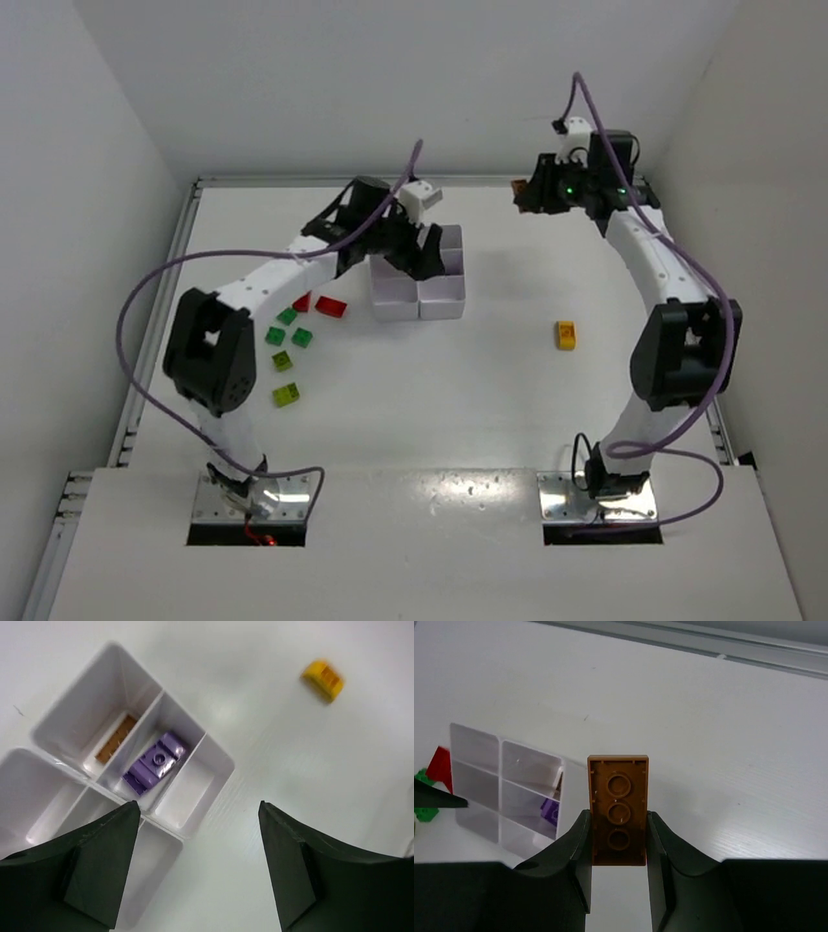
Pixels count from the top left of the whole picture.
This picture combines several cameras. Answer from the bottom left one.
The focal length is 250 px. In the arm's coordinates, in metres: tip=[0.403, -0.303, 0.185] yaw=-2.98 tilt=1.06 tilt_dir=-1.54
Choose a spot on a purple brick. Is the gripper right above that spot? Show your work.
Purple brick: pixel (155, 764)
Going straight down, the gripper lands at: (173, 815)
Gap right in the image ≈ -0.024 m
Gap up in the image ≈ 0.054 m
Image right, in the arm's axes = (cos(yaw), sin(yaw)) = (cos(-2.98), sin(-2.98)) = (-0.987, -0.161)
Image up, in the arm's axes = (-sin(yaw), cos(yaw)) = (0.161, -0.987)
Move = gap right · image right + gap up · image up = -0.024 · (-0.987, -0.161) + 0.054 · (0.161, -0.987) = (0.032, -0.049) m
New position = tip + move = (0.403, -0.303) + (0.032, -0.049) = (0.435, -0.352) m
Length of the move = √(0.032² + (-0.049)²) = 0.059 m
Lined up (within 0.02 m)? 0.059 ≥ 0.02, so no
